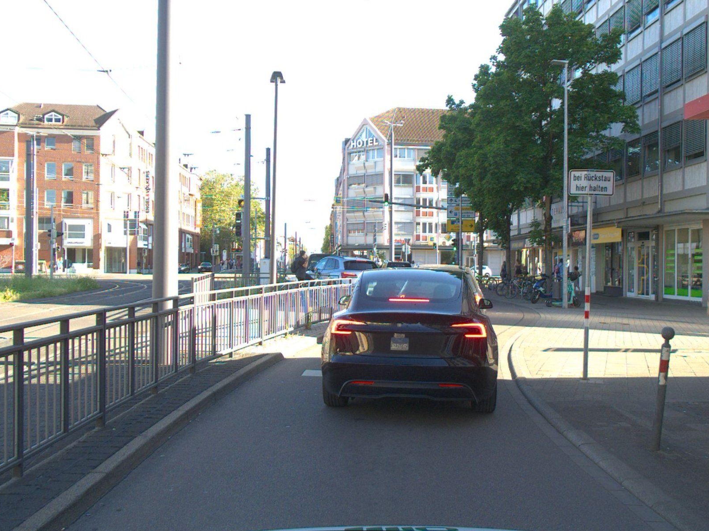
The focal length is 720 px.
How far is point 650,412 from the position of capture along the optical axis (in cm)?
720

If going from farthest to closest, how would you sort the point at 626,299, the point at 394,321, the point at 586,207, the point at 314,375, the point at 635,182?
the point at 586,207 > the point at 635,182 > the point at 626,299 > the point at 314,375 > the point at 394,321

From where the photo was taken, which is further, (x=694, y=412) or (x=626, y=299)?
(x=626, y=299)

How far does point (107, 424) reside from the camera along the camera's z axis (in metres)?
6.02

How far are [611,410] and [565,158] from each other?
20054 millimetres

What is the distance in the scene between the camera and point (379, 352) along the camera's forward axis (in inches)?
271

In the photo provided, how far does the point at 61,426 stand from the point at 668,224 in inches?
1088

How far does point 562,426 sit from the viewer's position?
6.92m

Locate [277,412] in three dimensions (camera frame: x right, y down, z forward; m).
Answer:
(-0.77, 1.41, 7.21)

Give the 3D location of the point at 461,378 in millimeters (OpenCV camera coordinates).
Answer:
(1013, 1020, 6771)

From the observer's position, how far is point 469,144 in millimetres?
36993

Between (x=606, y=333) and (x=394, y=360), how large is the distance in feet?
33.8

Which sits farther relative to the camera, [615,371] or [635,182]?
[635,182]

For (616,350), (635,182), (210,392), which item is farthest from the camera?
(635,182)

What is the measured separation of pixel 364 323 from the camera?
23.1 ft

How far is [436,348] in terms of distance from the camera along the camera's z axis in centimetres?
680

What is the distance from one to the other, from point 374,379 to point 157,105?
5.15 meters

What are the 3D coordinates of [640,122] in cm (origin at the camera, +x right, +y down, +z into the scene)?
(1263, -602, 3141)

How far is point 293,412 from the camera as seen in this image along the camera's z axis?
7.28 meters

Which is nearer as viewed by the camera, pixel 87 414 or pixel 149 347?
pixel 87 414

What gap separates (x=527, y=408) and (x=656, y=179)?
24.9m

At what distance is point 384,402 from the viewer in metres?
7.52

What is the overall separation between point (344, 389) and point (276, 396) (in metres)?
1.45
